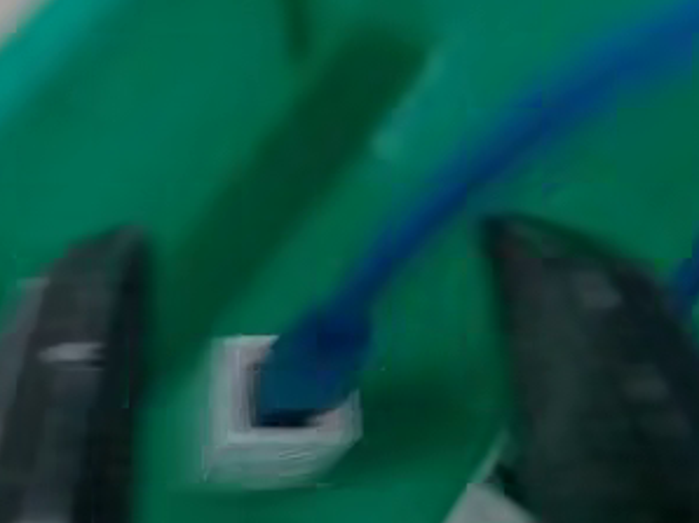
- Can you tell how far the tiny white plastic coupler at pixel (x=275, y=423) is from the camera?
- Approx. 5.9 in.
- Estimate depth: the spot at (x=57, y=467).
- Approx. 2.4 in.
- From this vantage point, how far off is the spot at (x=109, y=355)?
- Approx. 2.9 in.
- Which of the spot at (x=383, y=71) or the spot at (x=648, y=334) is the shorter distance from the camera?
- The spot at (x=648, y=334).
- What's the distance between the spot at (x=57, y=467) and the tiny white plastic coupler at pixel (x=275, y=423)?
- Approx. 3.5 in.
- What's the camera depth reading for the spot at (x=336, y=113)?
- Approx. 8.3 in.
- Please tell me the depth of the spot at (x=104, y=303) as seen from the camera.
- Approx. 3.0 in.
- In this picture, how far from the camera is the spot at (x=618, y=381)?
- Approx. 2.9 in.
